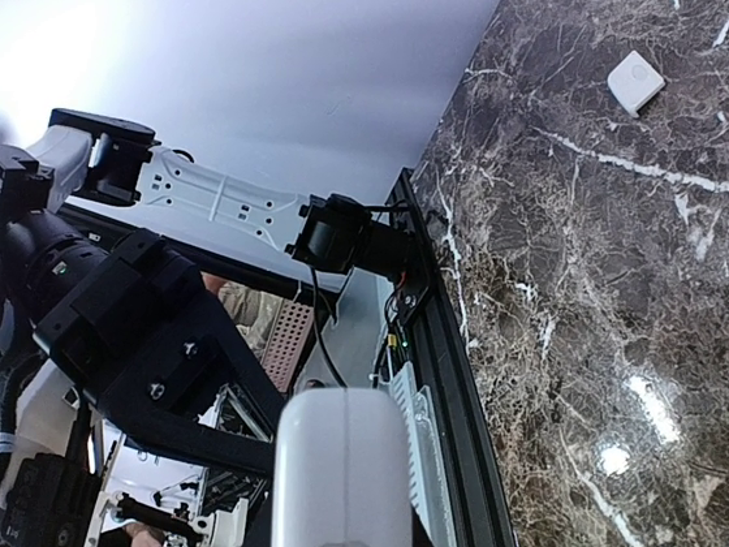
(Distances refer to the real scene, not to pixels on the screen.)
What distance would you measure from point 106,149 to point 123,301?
1.213 feet

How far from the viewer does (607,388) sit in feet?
0.72

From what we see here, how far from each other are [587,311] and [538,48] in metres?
0.29

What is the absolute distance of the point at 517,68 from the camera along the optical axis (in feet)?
1.41

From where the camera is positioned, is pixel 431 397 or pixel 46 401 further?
pixel 431 397

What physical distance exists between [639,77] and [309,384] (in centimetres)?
68.0

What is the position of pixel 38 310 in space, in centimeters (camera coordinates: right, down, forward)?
(-15.0, 1.8, 16.7)

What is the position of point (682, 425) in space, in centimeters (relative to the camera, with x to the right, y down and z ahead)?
(14.9, 7.0, 16.4)

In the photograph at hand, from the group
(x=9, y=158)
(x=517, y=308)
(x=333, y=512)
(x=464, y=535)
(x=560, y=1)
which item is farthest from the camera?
(x=560, y=1)

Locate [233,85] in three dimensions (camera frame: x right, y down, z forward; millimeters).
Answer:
(-197, -287, 618)

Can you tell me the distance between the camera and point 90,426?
0.16 m

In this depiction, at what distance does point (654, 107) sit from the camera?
0.765 feet

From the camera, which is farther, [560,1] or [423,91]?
[423,91]

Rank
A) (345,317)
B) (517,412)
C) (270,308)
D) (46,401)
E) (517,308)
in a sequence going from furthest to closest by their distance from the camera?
(270,308) → (345,317) → (517,308) → (517,412) → (46,401)

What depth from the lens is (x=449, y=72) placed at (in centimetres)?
61.2

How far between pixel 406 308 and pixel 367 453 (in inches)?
18.03

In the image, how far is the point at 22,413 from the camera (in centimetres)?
13.6

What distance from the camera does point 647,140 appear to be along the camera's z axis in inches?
9.23

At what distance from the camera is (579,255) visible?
0.901 feet

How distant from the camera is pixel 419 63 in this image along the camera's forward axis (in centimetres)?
60.4

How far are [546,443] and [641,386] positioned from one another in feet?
0.25

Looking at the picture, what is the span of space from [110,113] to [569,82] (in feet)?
2.21

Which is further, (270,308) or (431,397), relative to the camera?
(270,308)
